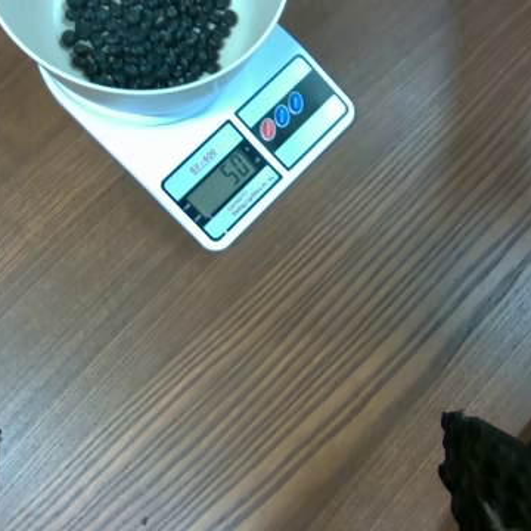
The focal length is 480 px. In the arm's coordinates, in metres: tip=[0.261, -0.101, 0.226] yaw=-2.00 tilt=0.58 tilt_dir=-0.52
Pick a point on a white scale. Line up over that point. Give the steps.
White scale: at (217, 162)
Going straight down, the gripper lands at: (207, 356)
Offset right in the image ≈ 0.004 m
Offset up in the image ≈ 0.131 m
Image right, in the arm's axes = (cos(yaw), sin(yaw)) = (cos(-2.00), sin(-2.00)) = (-0.416, -0.909)
Image up, in the arm's axes = (-sin(yaw), cos(yaw)) = (0.909, -0.416)
Move = offset right * image right + offset up * image up = 0.004 * (-0.416, -0.909) + 0.131 * (0.909, -0.416) = (0.117, -0.058) m
New position = tip + move = (0.261, -0.101) + (0.117, -0.058) = (0.378, -0.159) m
Distance to move = sqrt(0.117^2 + (-0.058)^2) = 0.131 m
Lined up before the move (within 0.02 m)? 0.131 >= 0.02, so no
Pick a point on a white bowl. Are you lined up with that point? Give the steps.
White bowl: at (33, 21)
Going straight down, the gripper lands at: (207, 356)
Offset right in the image ≈ -0.110 m
Offset up in the image ≈ 0.202 m
Image right, in the arm's axes = (cos(yaw), sin(yaw)) = (cos(-2.00), sin(-2.00)) = (-0.416, -0.909)
Image up, in the arm's axes = (-sin(yaw), cos(yaw)) = (0.909, -0.416)
Move = offset right * image right + offset up * image up = -0.110 * (-0.416, -0.909) + 0.202 * (0.909, -0.416) = (0.229, 0.016) m
New position = tip + move = (0.261, -0.101) + (0.229, 0.016) = (0.490, -0.085) m
Distance to move = sqrt(0.229^2 + 0.016^2) = 0.230 m
Lined up (within 0.02 m)? 0.230 >= 0.02, so no
